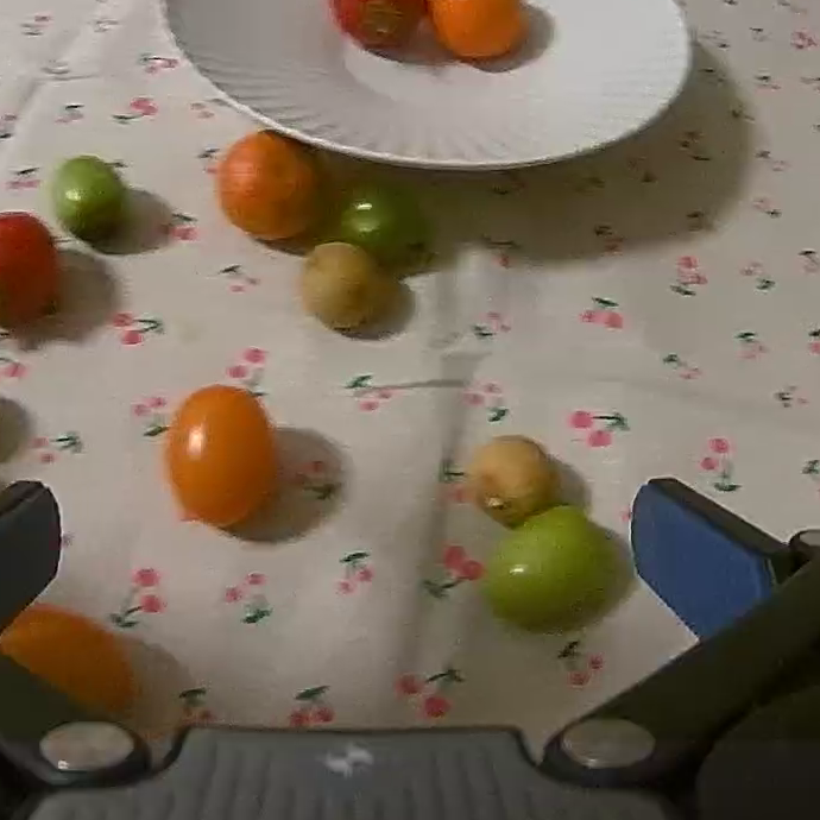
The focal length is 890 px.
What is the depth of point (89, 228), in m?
0.291
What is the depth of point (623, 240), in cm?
31.3
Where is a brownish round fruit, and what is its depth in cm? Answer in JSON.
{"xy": [345, 285], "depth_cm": 27.0}
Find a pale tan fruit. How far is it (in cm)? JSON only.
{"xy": [511, 478], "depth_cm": 23.5}
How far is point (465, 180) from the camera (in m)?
0.329
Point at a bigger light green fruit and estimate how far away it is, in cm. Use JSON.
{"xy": [550, 567], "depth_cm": 21.6}
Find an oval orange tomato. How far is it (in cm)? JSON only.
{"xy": [220, 454], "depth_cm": 22.4}
